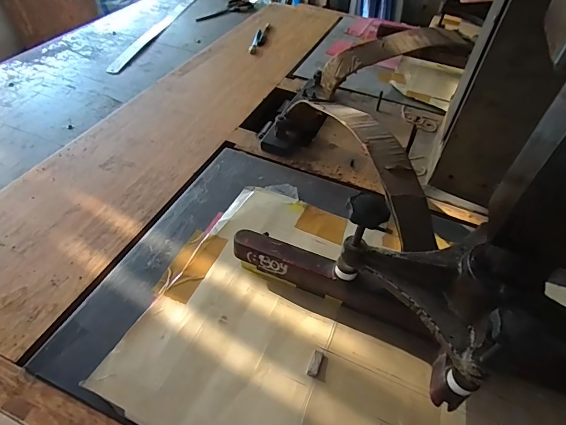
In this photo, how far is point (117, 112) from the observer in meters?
0.68

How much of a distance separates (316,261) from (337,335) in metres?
0.08

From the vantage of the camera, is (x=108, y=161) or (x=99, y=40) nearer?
(x=108, y=161)

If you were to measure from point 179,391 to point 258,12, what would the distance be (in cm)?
99.2

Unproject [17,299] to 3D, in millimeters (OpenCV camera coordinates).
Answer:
(-291, 95, 410)

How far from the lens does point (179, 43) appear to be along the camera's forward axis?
896 millimetres

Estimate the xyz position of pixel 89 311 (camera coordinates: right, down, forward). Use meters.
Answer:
(-0.209, 0.107, 0.404)

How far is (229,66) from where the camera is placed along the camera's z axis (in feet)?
2.66

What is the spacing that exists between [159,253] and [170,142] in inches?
9.20

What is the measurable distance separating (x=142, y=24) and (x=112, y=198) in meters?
0.65

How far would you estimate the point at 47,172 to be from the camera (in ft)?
1.80

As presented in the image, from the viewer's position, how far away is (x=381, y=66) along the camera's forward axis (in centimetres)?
84.9

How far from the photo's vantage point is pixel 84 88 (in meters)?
0.74

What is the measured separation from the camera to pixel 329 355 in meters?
0.38

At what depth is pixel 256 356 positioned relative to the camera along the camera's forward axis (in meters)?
0.38

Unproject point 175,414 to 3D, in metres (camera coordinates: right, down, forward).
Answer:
(-0.097, 0.183, 0.337)

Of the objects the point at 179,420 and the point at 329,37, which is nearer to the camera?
the point at 179,420

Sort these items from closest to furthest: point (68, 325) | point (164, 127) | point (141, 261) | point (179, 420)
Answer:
point (179, 420)
point (68, 325)
point (141, 261)
point (164, 127)

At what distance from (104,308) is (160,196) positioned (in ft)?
0.59

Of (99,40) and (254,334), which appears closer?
(254,334)

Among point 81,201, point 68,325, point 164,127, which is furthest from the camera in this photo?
point 164,127

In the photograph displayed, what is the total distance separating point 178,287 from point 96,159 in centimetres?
28.7

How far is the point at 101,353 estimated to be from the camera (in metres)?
0.37
